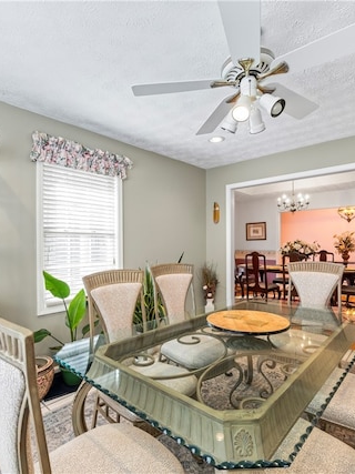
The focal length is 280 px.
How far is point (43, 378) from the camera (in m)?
2.16
